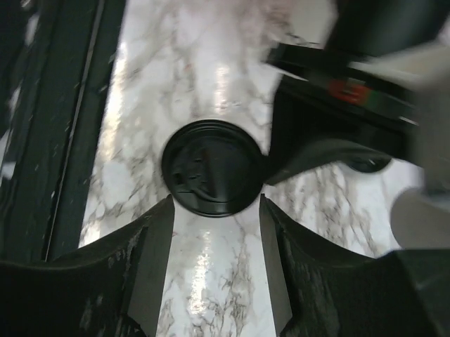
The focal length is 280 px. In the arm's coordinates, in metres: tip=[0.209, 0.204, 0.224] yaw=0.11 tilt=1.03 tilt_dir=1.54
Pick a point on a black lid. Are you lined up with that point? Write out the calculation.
Black lid: at (211, 163)
Where the gripper would land if it went straight down: (196, 207)
Error right in the picture: about 0.013 m
Error up in the picture: about 0.039 m
Picture right, in the arm's axes = (cos(yaw), sin(yaw)) = (cos(0.11), sin(0.11)) = (0.994, 0.110)
Picture up, in the arm's axes = (-sin(yaw), cos(yaw)) = (-0.110, 0.994)
Move = error right * picture right + error up * picture up = 0.013 * (0.994, 0.110) + 0.039 * (-0.110, 0.994) = (0.009, 0.040) m
Goal = tip + move = (0.209, 0.204) + (0.009, 0.040) = (0.218, 0.244) m
Distance to move = sqrt(0.009^2 + 0.040^2) = 0.041 m
Lined up (within 0.02 m)? 0.041 >= 0.02, so no
